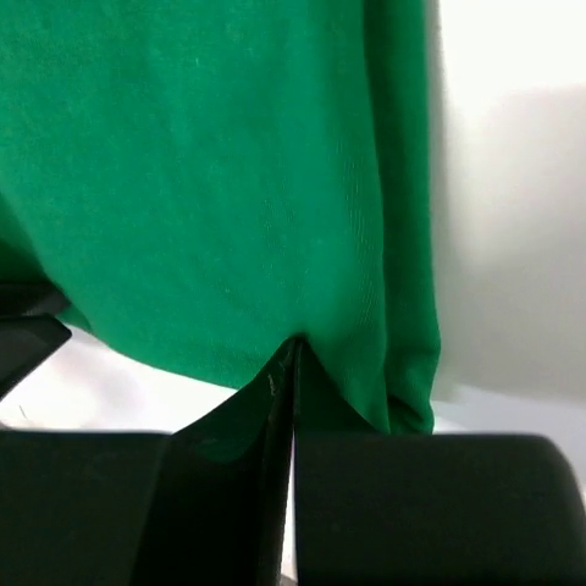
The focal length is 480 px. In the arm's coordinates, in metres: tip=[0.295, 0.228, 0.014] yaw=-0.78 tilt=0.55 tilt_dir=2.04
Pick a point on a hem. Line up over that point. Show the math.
Hem: pixel (242, 365)
Where the gripper would land: (304, 342)
Gap right in the picture ≈ -0.025 m
Gap up in the picture ≈ -0.023 m
Picture right, in the arm's axes = (cos(yaw), sin(yaw)) = (cos(-0.78), sin(-0.78)) = (0.711, -0.703)
Picture up, in the arm's axes = (-sin(yaw), cos(yaw)) = (0.703, 0.711)
Move = gap right · picture right + gap up · picture up = -0.025 · (0.711, -0.703) + (-0.023) · (0.703, 0.711) = (-0.034, 0.001) m
Target = tip + move = (0.295, 0.228) + (-0.034, 0.001) = (0.261, 0.229) m
Distance to move = √((-0.034)² + 0.001²) = 0.034 m
Already lined up (within 0.02 m)? 0.034 ≥ 0.02, so no
